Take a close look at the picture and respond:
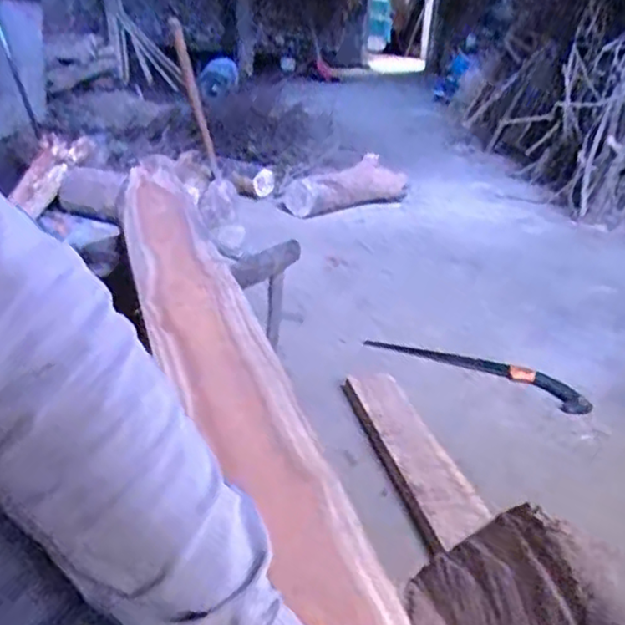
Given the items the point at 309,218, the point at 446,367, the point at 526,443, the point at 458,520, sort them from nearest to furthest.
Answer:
1. the point at 458,520
2. the point at 526,443
3. the point at 446,367
4. the point at 309,218

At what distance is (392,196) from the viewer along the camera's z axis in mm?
2597

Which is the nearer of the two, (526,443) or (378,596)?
(378,596)

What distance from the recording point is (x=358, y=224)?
246.8 centimetres

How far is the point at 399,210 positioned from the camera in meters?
2.520

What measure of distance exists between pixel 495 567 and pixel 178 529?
14.06 inches

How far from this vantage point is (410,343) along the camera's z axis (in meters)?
1.596

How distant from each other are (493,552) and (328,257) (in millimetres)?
1509

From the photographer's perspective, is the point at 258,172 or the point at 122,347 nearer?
the point at 122,347

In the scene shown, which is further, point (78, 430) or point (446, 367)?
point (446, 367)

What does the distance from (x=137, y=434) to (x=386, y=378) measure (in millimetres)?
1121

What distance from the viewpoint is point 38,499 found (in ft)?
1.117

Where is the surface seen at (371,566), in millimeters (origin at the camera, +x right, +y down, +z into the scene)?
(45, 193, 498)

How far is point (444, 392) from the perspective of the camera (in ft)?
4.883

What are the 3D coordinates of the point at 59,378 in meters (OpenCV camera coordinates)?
(-0.122, 0.032, 0.319)

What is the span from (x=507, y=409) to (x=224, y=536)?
3.904 ft

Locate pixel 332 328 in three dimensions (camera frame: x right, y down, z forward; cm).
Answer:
(5.2, 4.1, 163.6)

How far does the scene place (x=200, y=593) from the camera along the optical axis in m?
0.339

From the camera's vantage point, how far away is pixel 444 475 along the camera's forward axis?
1139 mm

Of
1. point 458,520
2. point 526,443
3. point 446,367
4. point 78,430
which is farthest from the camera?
point 446,367

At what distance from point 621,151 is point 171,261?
2.141 metres

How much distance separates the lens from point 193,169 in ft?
8.717

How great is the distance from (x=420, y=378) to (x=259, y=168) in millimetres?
1371
